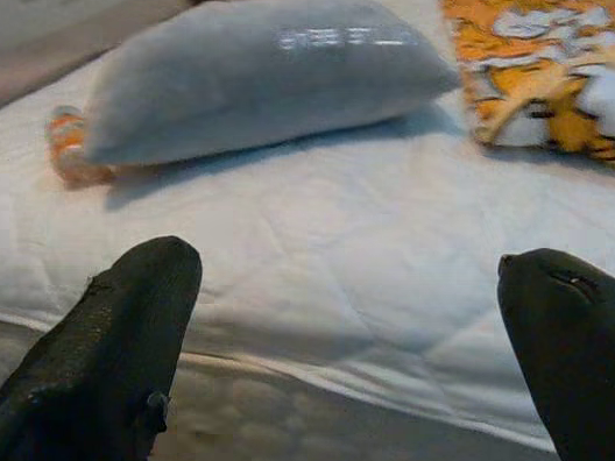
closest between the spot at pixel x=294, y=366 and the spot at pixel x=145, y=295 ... The spot at pixel x=145, y=295.
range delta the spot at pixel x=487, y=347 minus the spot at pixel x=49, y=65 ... -50.5 cm.
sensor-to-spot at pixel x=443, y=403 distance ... 36.5 cm.
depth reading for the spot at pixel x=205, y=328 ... 40.4 cm.
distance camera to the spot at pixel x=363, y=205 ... 44.1 cm.
